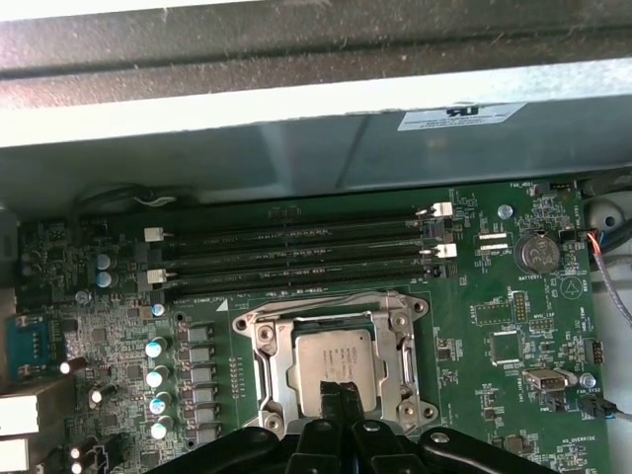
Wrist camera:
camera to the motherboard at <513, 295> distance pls 20.9 centimeters
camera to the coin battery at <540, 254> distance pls 20.4 centimeters
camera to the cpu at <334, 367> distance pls 19.7 centimeters
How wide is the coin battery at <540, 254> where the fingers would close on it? 2.3 centimeters
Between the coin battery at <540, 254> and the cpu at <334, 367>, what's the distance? 12.3 centimeters
